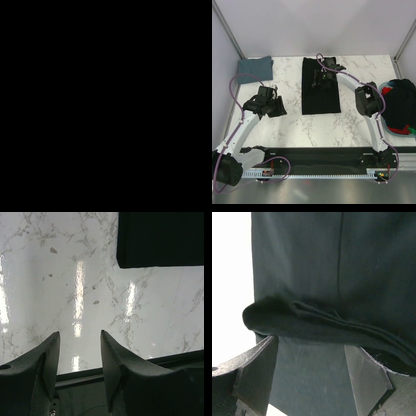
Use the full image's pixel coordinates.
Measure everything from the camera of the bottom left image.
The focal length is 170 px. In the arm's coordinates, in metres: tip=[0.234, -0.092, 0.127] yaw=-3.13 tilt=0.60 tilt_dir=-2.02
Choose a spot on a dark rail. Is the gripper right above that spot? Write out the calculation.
Dark rail: at (181, 356)
Going straight down, the gripper lands at: (57, 301)
Offset right in the image ≈ 0.298 m
Offset up in the image ≈ -0.168 m
Image right, in the arm's axes = (cos(yaw), sin(yaw)) = (cos(-3.13), sin(-3.13)) = (-1.000, -0.012)
Image up, in the arm's axes = (-sin(yaw), cos(yaw)) = (0.012, -1.000)
Move = offset right × image right + offset up × image up = 0.298 × (-1.000, -0.012) + (-0.168) × (0.012, -1.000) = (-0.300, 0.164) m
New position = tip + move = (0.234, -0.092) + (-0.300, 0.164) = (-0.066, 0.072) m
Length of the move = √((-0.300)² + 0.164²) = 0.342 m
Lined up (within 0.02 m)? 0.342 ≥ 0.02, so no
